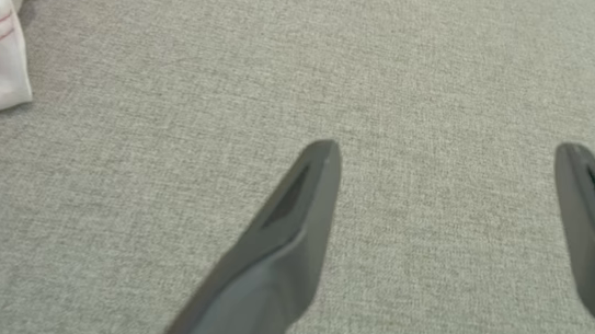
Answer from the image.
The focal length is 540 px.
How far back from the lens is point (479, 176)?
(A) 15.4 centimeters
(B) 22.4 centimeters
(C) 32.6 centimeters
(B) 22.4 centimeters
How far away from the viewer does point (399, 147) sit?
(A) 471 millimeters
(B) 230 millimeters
(B) 230 millimeters
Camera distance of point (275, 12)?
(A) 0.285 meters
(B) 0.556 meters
(A) 0.285 meters
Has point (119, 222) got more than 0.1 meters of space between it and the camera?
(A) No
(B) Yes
(B) Yes
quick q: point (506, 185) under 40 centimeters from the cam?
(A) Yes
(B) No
(A) Yes
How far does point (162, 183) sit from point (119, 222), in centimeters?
2.0 centimeters
